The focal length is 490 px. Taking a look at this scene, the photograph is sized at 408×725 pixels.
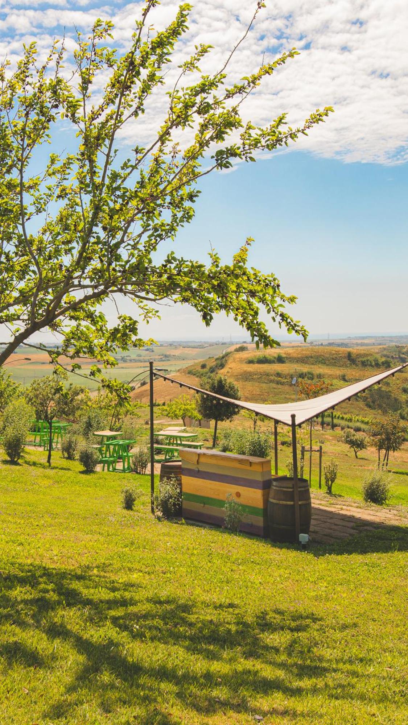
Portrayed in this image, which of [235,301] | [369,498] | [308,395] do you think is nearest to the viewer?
[235,301]

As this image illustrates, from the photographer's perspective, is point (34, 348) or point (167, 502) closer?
point (34, 348)

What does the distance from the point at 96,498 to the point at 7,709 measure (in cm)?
1010

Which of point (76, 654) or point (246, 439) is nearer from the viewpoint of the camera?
point (76, 654)

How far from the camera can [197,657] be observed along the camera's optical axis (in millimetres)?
4133

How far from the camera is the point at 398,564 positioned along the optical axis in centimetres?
769

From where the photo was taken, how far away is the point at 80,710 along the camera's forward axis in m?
3.16

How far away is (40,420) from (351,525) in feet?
59.6

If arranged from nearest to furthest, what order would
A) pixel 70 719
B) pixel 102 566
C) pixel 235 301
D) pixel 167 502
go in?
pixel 70 719, pixel 235 301, pixel 102 566, pixel 167 502

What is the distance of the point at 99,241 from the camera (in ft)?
18.4

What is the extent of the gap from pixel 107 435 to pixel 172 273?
14622 mm

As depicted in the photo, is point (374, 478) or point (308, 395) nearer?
point (374, 478)

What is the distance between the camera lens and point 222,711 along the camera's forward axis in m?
3.36

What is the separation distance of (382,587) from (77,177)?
259 inches

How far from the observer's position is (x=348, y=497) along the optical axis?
15250 mm

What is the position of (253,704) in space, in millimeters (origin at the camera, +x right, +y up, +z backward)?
(352, -2425, -3488)

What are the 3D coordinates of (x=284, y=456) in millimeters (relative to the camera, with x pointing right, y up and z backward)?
(4377, -5094, -26641)

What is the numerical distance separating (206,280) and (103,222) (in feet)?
4.85

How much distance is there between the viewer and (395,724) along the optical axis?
335cm

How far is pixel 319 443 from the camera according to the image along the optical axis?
35.4 meters

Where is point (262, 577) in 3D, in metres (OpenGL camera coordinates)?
(0.80, -2.96, -6.77)

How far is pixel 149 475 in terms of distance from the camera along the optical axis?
681 inches

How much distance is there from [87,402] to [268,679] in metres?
26.0
